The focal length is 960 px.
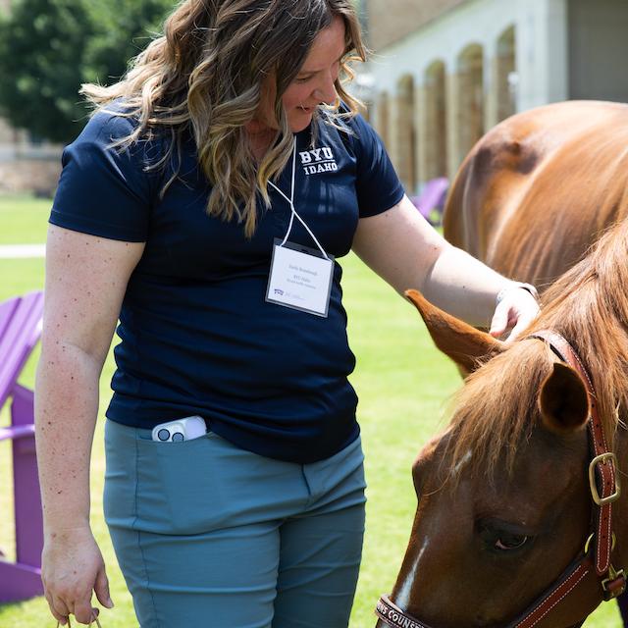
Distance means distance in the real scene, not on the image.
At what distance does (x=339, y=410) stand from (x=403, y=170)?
3508 cm

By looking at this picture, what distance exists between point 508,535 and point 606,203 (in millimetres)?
1918

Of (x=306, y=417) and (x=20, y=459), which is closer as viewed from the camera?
(x=306, y=417)

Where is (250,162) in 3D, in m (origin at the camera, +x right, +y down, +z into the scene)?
(-0.14, -0.33, 2.10)

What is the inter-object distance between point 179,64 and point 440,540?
1.14 meters

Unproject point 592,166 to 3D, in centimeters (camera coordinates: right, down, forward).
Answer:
(112, -59, 386)

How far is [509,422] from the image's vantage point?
1.77 meters

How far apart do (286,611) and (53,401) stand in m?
0.76

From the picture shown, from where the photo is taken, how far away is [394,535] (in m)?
4.75

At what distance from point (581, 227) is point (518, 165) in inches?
49.3

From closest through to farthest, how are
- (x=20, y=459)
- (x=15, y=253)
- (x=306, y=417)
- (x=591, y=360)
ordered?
(x=591, y=360), (x=306, y=417), (x=20, y=459), (x=15, y=253)

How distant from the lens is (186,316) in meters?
2.09

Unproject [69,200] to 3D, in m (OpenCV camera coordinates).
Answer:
(-0.50, -0.23, 1.95)

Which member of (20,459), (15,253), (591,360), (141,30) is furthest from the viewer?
(141,30)

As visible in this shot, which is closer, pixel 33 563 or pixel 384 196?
pixel 384 196

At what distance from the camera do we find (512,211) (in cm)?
441

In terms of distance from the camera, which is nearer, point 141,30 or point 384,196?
point 384,196

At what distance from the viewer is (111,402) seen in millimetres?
2189

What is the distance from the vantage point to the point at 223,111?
6.59ft

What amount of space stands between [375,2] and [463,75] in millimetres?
11376

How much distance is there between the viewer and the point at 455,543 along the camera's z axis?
180 cm

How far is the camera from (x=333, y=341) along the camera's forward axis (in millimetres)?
2189

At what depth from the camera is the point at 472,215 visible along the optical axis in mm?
4977
